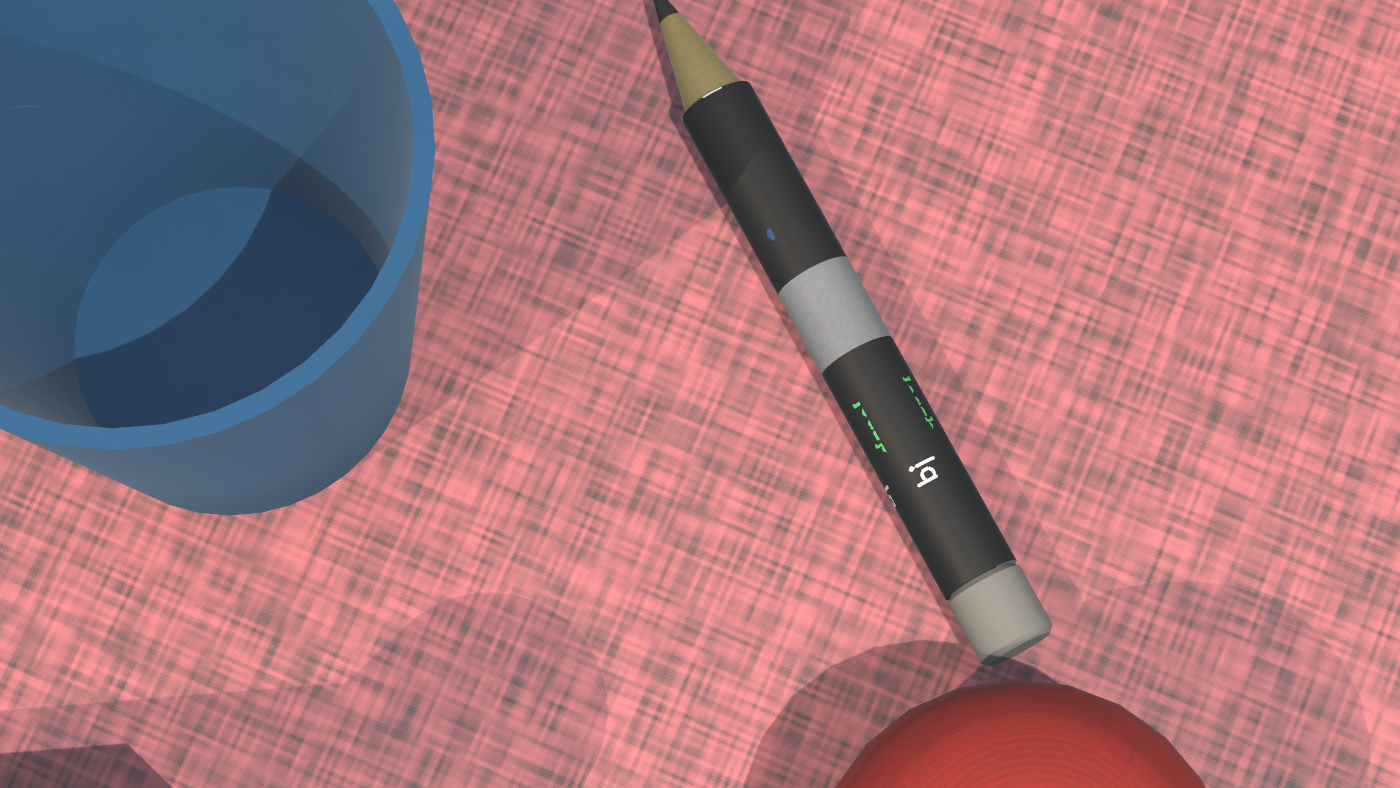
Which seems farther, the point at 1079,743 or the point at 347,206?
the point at 347,206

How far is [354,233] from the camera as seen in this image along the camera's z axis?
1.690 ft

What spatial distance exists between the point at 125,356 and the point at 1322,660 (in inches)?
8.14

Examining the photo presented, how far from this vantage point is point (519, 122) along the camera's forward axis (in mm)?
526

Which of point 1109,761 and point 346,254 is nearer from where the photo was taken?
point 1109,761

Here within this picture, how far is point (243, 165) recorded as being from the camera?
51.1 centimetres

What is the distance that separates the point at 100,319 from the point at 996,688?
167 millimetres

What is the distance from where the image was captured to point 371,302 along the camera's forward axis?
1.362 feet

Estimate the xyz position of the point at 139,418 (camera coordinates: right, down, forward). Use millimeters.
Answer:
(-94, 4, 508)

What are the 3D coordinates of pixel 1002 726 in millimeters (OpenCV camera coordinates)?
(45, 49, 446)

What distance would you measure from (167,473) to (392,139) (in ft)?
0.20

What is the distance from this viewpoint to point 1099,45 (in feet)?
1.74

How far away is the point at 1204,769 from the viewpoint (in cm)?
49.6

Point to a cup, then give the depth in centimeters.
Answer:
(210,239), 51.6 centimeters

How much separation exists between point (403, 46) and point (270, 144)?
0.08 metres

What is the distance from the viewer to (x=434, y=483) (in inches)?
20.05

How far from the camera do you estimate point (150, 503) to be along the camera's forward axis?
1.669 ft

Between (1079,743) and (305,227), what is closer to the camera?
(1079,743)
